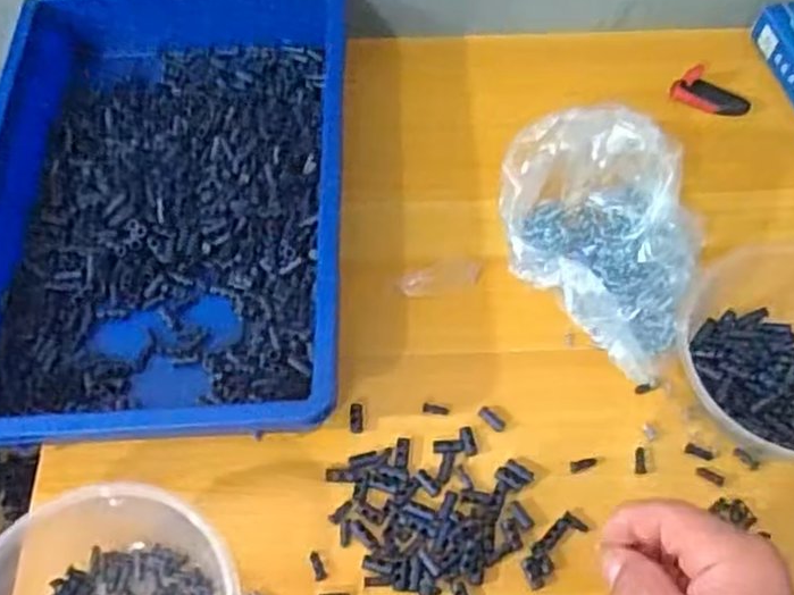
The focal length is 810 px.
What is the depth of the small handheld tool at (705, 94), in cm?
63.5
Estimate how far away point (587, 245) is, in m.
0.502
